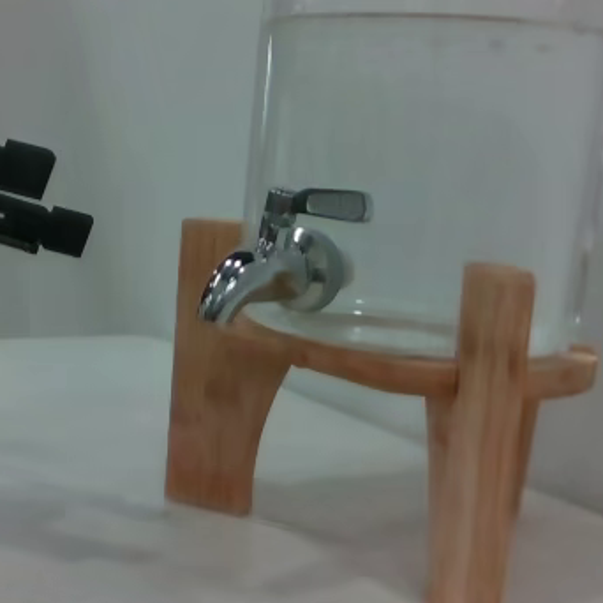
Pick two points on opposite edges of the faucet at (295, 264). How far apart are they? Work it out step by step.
Real size ~ 4.2 cm
Endpoints: (257, 237), (338, 294)
Apparent size = sqrt((338 - 257)**2 + (294 - 237)**2) = 99 px
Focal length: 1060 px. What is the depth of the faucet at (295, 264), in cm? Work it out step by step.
Depth = focal length * real size / apparent size = 1060 * 4.2 / 99 = 45.0 cm
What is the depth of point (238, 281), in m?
0.420
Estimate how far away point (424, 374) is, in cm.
41.8
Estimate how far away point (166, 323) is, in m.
0.939
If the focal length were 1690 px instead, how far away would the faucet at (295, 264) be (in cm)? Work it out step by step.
Depth = focal length * real size / apparent size = 1690 * 4.2 / 99 = 71.7 cm
